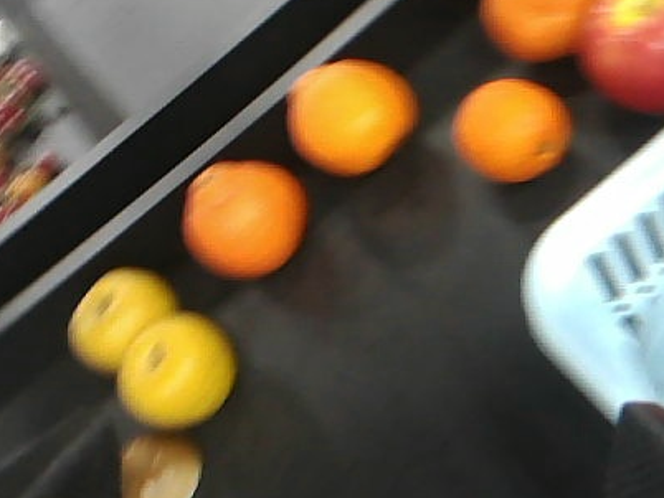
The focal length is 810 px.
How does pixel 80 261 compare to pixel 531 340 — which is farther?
pixel 80 261

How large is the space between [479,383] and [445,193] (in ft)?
0.53

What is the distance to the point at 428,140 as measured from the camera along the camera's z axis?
2.183ft

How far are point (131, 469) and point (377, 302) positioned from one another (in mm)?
211

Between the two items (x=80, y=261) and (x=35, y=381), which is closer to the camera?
(x=80, y=261)

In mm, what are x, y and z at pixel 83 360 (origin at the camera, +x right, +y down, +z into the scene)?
(-215, 97, 722)

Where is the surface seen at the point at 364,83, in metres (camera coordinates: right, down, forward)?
(0.024, -0.125, 0.615)

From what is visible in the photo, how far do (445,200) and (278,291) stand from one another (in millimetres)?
151

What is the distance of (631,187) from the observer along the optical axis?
38.5 centimetres

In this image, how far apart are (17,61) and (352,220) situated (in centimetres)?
60.2

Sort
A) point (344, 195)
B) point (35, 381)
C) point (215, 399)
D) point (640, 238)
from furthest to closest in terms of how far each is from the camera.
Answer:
point (35, 381)
point (344, 195)
point (215, 399)
point (640, 238)

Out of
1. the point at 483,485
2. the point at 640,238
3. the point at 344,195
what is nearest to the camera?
the point at 640,238

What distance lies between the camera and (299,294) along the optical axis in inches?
25.32

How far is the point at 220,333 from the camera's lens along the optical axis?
662 millimetres

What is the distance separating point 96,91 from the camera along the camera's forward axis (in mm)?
937

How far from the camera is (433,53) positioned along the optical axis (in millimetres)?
714

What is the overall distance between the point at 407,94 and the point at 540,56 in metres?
0.10

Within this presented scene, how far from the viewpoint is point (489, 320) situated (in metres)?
0.55

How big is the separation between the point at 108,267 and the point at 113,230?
0.111 ft

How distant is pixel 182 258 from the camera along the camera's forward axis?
2.379ft

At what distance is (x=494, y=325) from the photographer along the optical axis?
54.7 centimetres

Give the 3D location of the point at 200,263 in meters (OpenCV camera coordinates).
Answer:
(-0.114, 0.012, 0.717)

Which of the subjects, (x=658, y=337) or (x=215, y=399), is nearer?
(x=658, y=337)
